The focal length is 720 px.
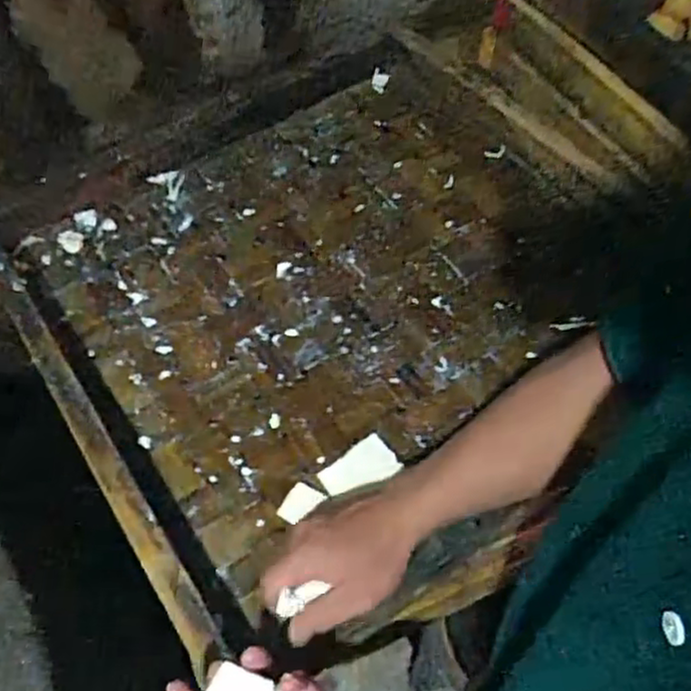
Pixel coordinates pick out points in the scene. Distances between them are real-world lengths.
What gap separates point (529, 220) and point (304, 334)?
0.28 metres

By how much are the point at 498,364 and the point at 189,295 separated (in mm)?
333

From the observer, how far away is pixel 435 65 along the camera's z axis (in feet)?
2.97

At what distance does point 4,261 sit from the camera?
76.1 cm

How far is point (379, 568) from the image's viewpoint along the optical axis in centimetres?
52.7

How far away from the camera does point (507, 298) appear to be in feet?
2.49

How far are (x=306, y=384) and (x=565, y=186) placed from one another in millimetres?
368

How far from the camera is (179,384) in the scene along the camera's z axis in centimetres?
71.6

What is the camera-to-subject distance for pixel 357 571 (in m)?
0.53

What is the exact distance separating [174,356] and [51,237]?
22.0cm

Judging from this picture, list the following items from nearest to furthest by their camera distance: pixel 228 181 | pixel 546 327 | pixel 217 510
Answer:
1. pixel 217 510
2. pixel 546 327
3. pixel 228 181

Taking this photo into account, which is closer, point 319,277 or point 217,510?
point 217,510

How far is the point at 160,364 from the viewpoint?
72.7 centimetres

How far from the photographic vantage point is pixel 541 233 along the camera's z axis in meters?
0.79

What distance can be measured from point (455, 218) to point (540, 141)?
13.6 cm

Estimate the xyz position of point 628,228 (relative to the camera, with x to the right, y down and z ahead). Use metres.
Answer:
(0.296, -0.122, 0.755)

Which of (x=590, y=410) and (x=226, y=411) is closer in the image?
(x=590, y=410)

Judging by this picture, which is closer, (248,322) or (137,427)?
(137,427)

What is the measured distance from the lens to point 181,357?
73.5cm

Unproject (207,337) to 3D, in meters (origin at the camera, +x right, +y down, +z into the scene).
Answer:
(-0.143, -0.008, 0.748)

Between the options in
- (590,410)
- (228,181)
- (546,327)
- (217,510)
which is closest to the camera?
(590,410)

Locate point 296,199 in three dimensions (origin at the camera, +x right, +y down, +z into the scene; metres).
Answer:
(-0.058, -0.172, 0.850)

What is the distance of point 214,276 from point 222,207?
10.0 centimetres
